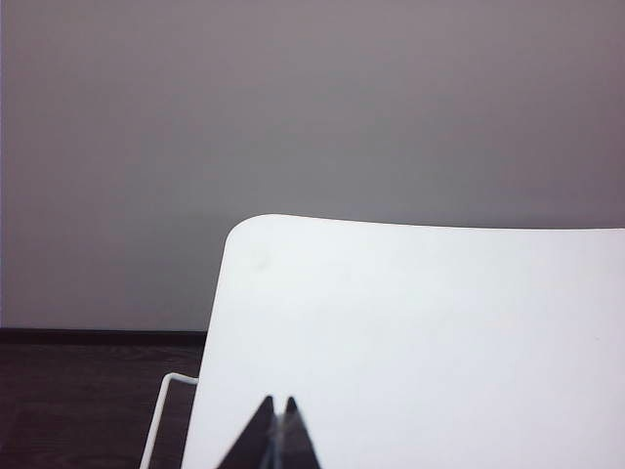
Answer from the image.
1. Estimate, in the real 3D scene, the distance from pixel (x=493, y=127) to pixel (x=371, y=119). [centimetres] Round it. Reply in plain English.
The direct distance between pixel (x=493, y=127) and pixel (x=371, y=119) works out to 23 centimetres.
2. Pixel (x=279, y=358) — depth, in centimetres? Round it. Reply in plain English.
In this image, the depth of pixel (x=279, y=358) is roughly 35 centimetres.
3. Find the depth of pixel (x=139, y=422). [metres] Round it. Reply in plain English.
The camera is separated from pixel (x=139, y=422) by 1.13 metres.
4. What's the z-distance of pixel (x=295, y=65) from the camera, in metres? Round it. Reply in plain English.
Along the camera's viewing axis, pixel (x=295, y=65) is 0.74 metres out.
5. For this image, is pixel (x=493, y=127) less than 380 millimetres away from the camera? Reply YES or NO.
NO.
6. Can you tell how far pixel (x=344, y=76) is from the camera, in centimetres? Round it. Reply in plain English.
Seen from the camera, pixel (x=344, y=76) lies at a depth of 76 centimetres.
